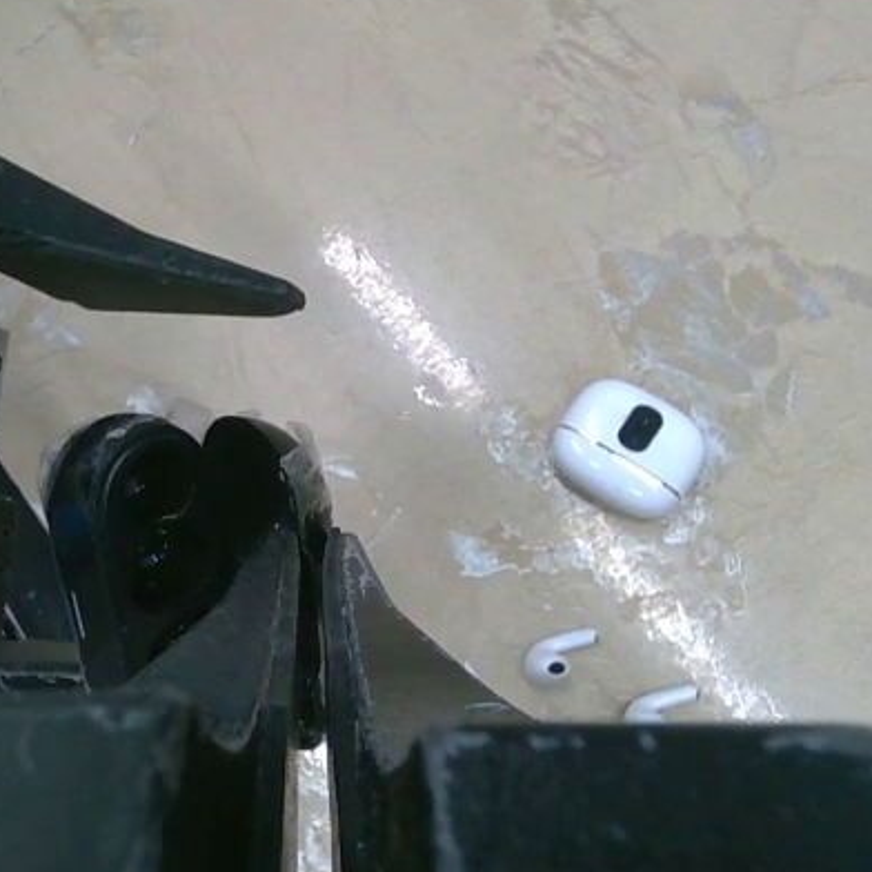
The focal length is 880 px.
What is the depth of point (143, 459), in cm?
14.2
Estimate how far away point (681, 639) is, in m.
0.332
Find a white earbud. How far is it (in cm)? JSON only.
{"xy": [543, 668], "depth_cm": 32.3}
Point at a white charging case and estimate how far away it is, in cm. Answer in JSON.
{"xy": [628, 450], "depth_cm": 32.7}
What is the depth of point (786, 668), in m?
0.322
